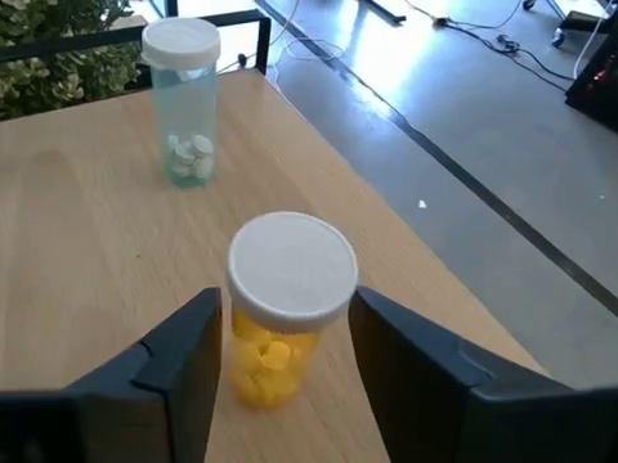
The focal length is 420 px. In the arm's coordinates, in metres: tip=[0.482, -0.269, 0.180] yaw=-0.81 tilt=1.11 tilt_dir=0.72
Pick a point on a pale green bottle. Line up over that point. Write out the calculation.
Pale green bottle: pixel (180, 99)
Spot straight below the gripper: (293, 302)
Gap right in the picture ≈ -0.038 m
Gap up in the picture ≈ 0.076 m
Picture right, in the arm's axes = (cos(yaw), sin(yaw)) = (cos(-0.81), sin(-0.81)) = (0.689, -0.724)
Picture up, in the arm's axes = (-sin(yaw), cos(yaw)) = (0.724, 0.689)
Move = gap right × picture right + gap up × picture up = -0.038 × (0.689, -0.724) + 0.076 × (0.724, 0.689) = (0.029, 0.080) m
New position = tip + move = (0.482, -0.269) + (0.029, 0.080) = (0.511, -0.189) m
Distance to move = √(0.029² + 0.080²) = 0.085 m
Lined up before moving (within 0.02 m)? 0.085 ≥ 0.02, so no
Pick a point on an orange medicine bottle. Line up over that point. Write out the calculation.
Orange medicine bottle: pixel (276, 320)
Spot straight below the gripper: (293, 302)
Gap right in the picture ≈ -0.007 m
Gap up in the picture ≈ -0.018 m
Picture right, in the arm's axes = (cos(yaw), sin(yaw)) = (cos(-0.81), sin(-0.81)) = (0.689, -0.724)
Picture up, in the arm's axes = (-sin(yaw), cos(yaw)) = (0.724, 0.689)
Move = gap right × picture right + gap up × picture up = -0.007 × (0.689, -0.724) + (-0.018) × (0.724, 0.689) = (-0.018, -0.007) m
New position = tip + move = (0.482, -0.269) + (-0.018, -0.007) = (0.464, -0.276) m
Distance to move = √((-0.018)² + (-0.007)²) = 0.019 m
Lined up before moving (within 0.02 m)? 0.019 < 0.02, so yes
